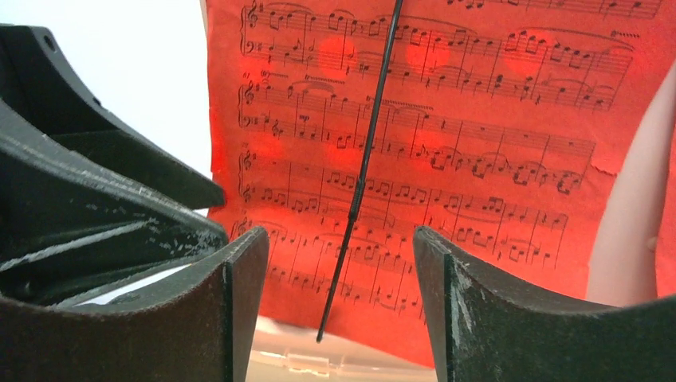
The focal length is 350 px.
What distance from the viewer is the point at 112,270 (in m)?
0.144

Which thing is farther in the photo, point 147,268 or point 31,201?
point 147,268

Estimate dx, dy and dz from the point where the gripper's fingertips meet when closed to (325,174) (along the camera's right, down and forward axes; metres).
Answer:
(-0.009, -0.027, 0.039)

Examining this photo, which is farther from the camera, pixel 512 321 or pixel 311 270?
pixel 311 270

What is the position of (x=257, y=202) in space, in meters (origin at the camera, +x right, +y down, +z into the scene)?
(-0.050, 0.003, 0.201)

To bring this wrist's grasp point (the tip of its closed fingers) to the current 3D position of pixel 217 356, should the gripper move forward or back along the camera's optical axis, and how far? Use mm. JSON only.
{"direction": "back", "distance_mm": 61}

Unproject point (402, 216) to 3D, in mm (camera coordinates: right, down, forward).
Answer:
(31, 10, 186)

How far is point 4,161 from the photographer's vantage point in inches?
4.36

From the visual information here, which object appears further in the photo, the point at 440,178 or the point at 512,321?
the point at 440,178

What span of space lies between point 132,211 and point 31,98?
0.277ft

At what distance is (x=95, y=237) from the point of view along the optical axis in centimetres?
13.6

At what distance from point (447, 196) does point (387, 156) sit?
0.038 meters

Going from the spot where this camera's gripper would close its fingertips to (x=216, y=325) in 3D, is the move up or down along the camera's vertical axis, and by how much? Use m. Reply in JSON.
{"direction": "down", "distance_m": 0.018}

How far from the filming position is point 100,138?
0.173 m

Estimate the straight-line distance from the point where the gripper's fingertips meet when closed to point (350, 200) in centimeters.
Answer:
4.2

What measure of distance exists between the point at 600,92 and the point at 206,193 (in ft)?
0.673

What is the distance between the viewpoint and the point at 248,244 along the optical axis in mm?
118

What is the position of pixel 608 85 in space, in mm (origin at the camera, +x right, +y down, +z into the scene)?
(117, -50, 152)

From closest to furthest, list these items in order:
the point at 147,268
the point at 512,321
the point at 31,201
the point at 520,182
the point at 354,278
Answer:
the point at 512,321
the point at 31,201
the point at 147,268
the point at 520,182
the point at 354,278

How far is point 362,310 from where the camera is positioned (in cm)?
19.0

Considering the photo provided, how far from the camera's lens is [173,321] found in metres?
0.067

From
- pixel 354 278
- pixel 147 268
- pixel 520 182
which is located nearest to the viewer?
pixel 147 268

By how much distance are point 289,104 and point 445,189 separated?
0.300ft

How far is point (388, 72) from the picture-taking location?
0.545 ft

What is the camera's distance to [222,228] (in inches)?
6.49

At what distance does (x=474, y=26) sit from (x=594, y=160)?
0.277ft

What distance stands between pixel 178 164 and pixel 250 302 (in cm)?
10.5
